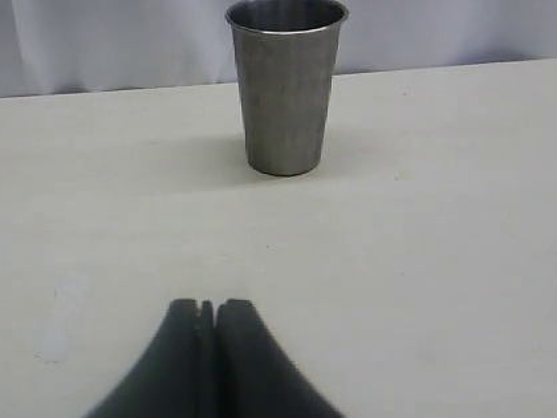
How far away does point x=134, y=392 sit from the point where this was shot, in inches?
approx. 3.3 in
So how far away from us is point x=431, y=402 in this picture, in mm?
approx. 333 mm
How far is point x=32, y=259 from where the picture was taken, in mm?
approx. 428 mm
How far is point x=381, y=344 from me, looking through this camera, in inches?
approx. 14.4 in
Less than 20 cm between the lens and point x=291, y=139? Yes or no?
no
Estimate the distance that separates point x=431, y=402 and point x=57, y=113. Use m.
approx. 0.445 m
